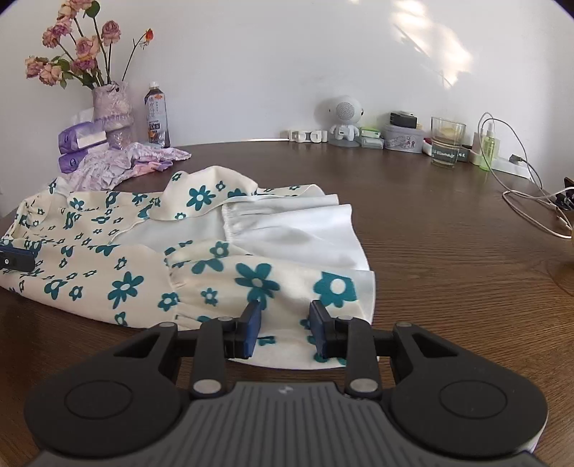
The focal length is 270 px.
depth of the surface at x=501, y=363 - 12.3 cm
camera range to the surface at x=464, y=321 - 15.8 cm
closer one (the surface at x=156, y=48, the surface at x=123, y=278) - the surface at x=123, y=278
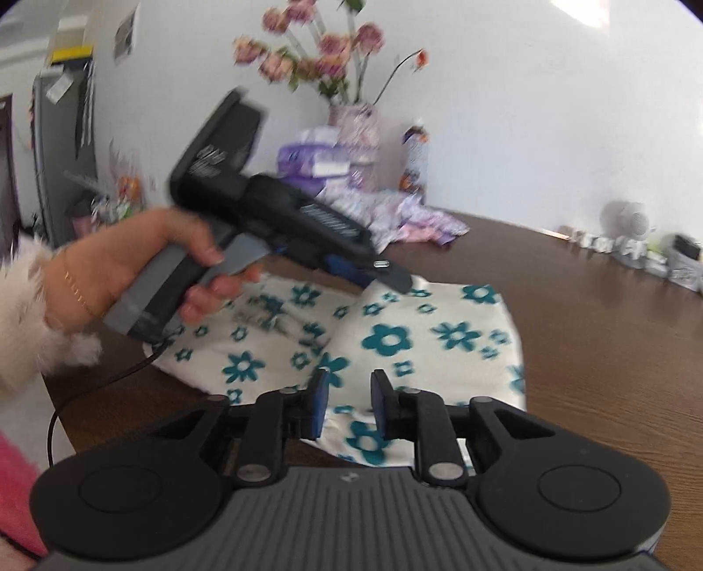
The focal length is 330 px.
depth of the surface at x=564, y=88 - 48.4 cm
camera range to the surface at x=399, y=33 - 59.8 cm
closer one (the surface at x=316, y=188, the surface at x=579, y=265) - the surface at x=579, y=265
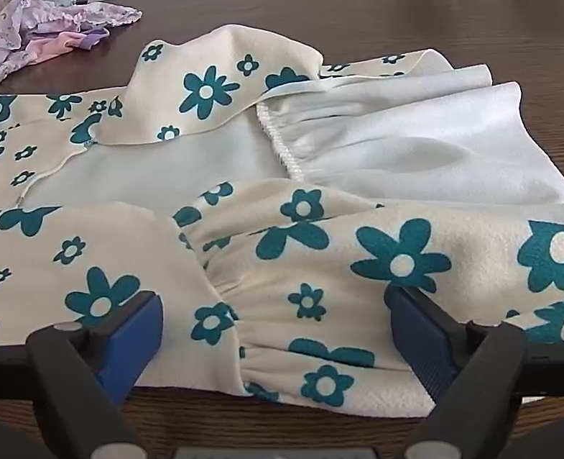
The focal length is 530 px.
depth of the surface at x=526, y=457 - 5.5 cm
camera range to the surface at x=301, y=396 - 14.5 cm
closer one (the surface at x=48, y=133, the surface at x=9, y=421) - the surface at x=9, y=421
